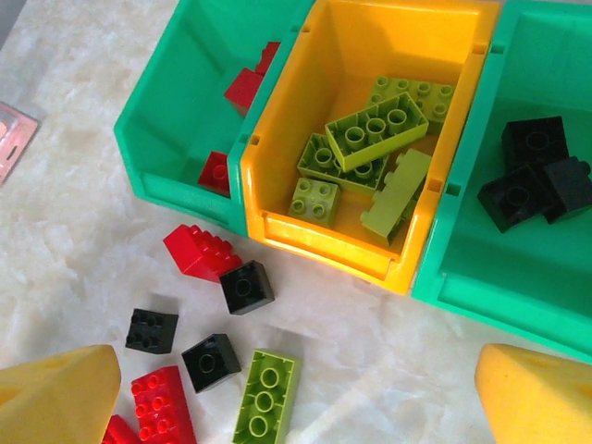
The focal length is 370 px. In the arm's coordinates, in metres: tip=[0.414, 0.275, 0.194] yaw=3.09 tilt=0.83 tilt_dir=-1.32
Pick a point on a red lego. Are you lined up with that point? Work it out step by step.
Red lego: at (202, 252)
Going straight down, the gripper lands at: (377, 354)
Offset right in the image ~ -0.104 m
Offset up in the image ~ 0.066 m
Image right, in the arm's axes = (cos(yaw), sin(yaw)) = (cos(3.09), sin(3.09)) = (-0.999, 0.052)
Image up, in the arm's axes = (-sin(yaw), cos(yaw)) = (-0.052, -0.999)
Move = offset right * image right + offset up * image up = -0.104 * (-0.999, 0.052) + 0.066 * (-0.052, -0.999) = (0.100, -0.071) m
New position = tip + move = (0.414, 0.275) + (0.100, -0.071) = (0.514, 0.204) m
Distance to move = sqrt(0.100**2 + (-0.071)**2) = 0.123 m
Lined up (within 0.02 m)? 0.123 >= 0.02, so no
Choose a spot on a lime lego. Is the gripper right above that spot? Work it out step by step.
Lime lego: at (266, 397)
Going straight down, the gripper lands at: (377, 354)
Offset right in the image ~ -0.077 m
Offset up in the image ~ -0.028 m
Image right, in the arm's axes = (cos(yaw), sin(yaw)) = (cos(3.09), sin(3.09)) = (-0.999, 0.052)
Image up, in the arm's axes = (-sin(yaw), cos(yaw)) = (-0.052, -0.999)
Move = offset right * image right + offset up * image up = -0.077 * (-0.999, 0.052) + (-0.028) * (-0.052, -0.999) = (0.078, 0.024) m
New position = tip + move = (0.414, 0.275) + (0.078, 0.024) = (0.492, 0.299) m
Distance to move = sqrt(0.078**2 + 0.024**2) = 0.082 m
Lined up (within 0.02 m)? 0.082 >= 0.02, so no
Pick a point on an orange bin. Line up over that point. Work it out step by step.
Orange bin: at (324, 244)
Going straight down, the gripper lands at: (377, 354)
Offset right in the image ~ -0.025 m
Offset up in the image ~ 0.070 m
Image right, in the arm's axes = (cos(yaw), sin(yaw)) = (cos(3.09), sin(3.09)) = (-0.999, 0.052)
Image up, in the arm's axes = (-sin(yaw), cos(yaw)) = (-0.052, -0.999)
Move = offset right * image right + offset up * image up = -0.025 * (-0.999, 0.052) + 0.070 * (-0.052, -0.999) = (0.021, -0.071) m
New position = tip + move = (0.414, 0.275) + (0.021, -0.071) = (0.435, 0.204) m
Distance to move = sqrt(0.021**2 + (-0.071)**2) = 0.074 m
Lined up before the move (within 0.02 m)? 0.074 >= 0.02, so no
